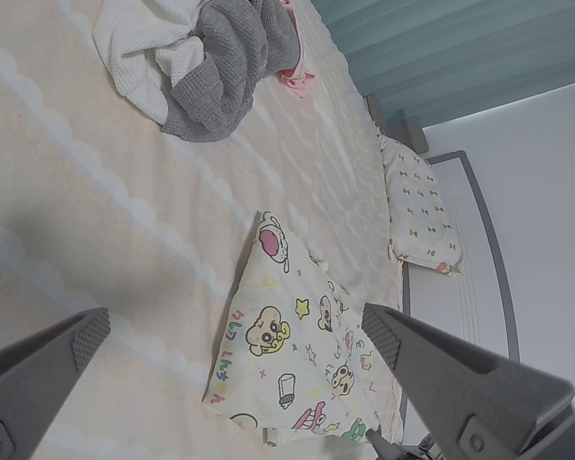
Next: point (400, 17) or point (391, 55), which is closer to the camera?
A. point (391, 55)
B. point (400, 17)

B

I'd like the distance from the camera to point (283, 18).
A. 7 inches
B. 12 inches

B

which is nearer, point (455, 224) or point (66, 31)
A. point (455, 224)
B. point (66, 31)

B

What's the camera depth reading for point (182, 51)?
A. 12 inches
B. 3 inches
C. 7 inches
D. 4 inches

C

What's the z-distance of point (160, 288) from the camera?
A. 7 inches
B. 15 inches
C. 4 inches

A

